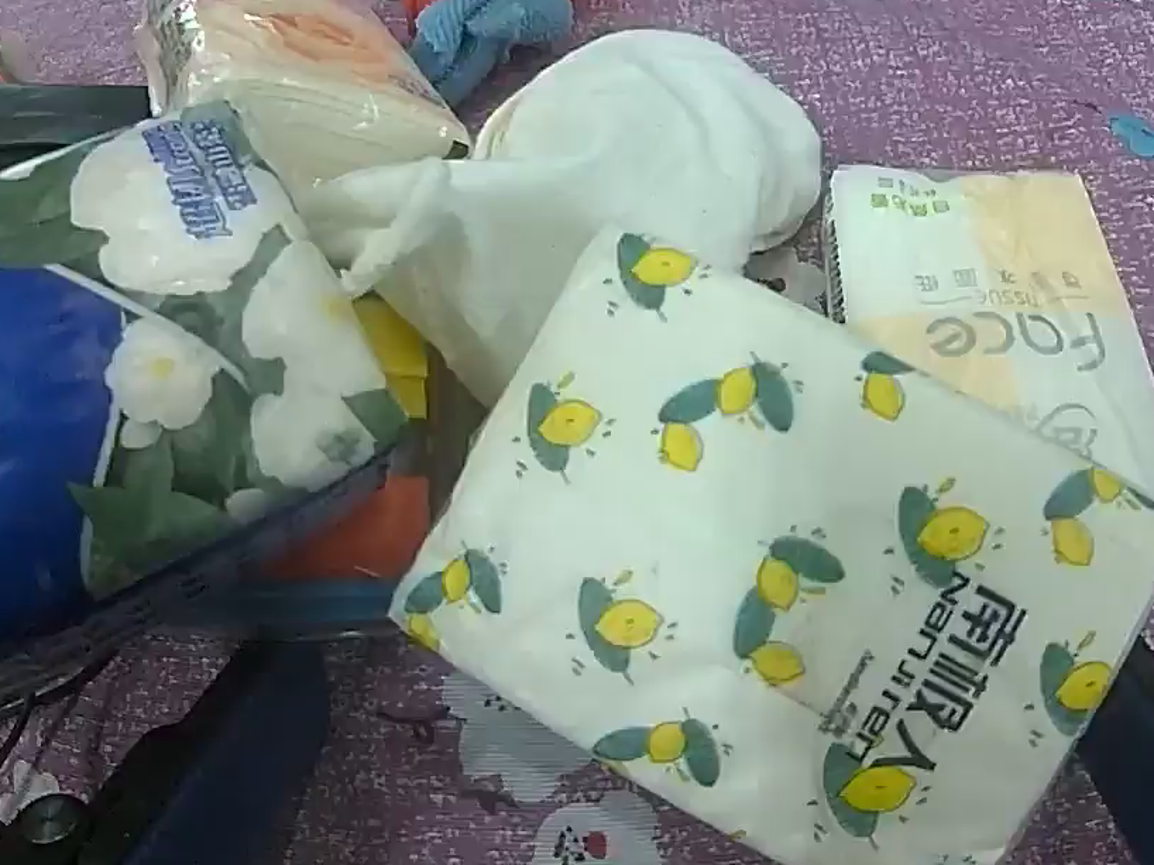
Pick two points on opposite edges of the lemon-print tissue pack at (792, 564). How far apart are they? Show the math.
True size ≈ 5.1 cm
Edge pixels: (668, 803), (900, 358)
Apparent size = sqrt((900 - 668)^2 + (803 - 358)^2) = 502 px
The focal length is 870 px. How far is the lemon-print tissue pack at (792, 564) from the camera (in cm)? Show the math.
Depth = focal length * true size / apparent size = 870 * 5.1 / 502 = 8.8 cm
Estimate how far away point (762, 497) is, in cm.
8.5
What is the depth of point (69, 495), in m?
0.066
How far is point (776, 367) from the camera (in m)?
0.089
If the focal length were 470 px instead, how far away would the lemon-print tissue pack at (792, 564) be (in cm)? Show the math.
Depth = focal length * true size / apparent size = 470 * 5.1 / 502 = 4.8 cm
